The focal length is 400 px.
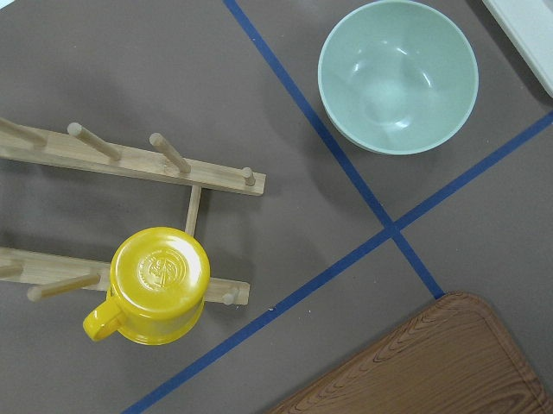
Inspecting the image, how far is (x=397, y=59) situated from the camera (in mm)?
376

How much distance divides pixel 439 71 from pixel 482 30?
0.287 feet

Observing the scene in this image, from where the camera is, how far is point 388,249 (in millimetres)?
377

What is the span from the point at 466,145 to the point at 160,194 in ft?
0.975

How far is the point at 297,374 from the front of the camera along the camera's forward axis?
366 mm

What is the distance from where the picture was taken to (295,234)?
378mm

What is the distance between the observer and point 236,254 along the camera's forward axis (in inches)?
14.81

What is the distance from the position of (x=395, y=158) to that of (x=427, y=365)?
7.53 inches

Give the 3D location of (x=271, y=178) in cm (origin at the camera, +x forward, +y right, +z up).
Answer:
(38.3, -0.5, 2.9)

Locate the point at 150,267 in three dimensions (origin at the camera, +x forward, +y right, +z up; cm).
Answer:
(27.0, -8.5, -4.0)

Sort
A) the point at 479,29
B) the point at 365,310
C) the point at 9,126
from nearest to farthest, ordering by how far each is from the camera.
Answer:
the point at 9,126
the point at 365,310
the point at 479,29

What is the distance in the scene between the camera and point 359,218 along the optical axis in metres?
0.380

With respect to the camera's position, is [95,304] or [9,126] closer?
[9,126]

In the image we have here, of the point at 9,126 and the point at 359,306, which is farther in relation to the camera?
the point at 359,306

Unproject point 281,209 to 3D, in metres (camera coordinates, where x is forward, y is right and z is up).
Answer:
(0.380, 0.004, 0.000)

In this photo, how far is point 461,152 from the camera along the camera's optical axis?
386mm

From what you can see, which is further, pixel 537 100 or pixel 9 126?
pixel 537 100

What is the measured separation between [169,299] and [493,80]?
36.3cm

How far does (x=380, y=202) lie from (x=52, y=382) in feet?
1.137

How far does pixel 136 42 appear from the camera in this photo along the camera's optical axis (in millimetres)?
394

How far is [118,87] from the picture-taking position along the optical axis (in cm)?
39.0

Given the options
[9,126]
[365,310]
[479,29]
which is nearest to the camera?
[9,126]

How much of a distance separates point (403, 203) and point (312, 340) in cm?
15.4
